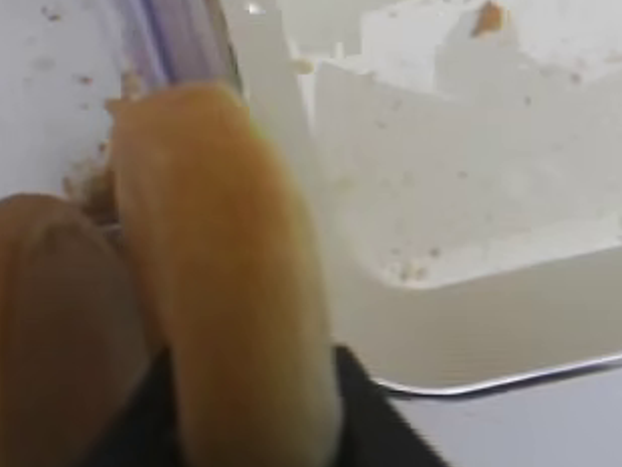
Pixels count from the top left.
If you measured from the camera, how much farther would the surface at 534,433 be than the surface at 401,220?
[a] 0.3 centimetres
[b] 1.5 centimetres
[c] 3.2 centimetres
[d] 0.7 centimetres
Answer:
[c]
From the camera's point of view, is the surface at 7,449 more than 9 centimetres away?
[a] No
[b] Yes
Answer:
[b]
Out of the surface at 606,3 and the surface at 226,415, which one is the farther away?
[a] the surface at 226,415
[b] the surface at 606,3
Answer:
[b]
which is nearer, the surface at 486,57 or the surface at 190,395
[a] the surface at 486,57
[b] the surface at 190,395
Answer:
[b]
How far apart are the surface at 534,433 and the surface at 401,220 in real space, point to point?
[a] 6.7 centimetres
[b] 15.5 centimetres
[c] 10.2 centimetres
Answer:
[a]
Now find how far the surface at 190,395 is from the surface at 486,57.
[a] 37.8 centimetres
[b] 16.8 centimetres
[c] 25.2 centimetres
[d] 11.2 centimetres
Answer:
[d]
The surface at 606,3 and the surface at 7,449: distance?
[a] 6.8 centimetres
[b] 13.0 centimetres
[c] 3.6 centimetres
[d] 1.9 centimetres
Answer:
[b]
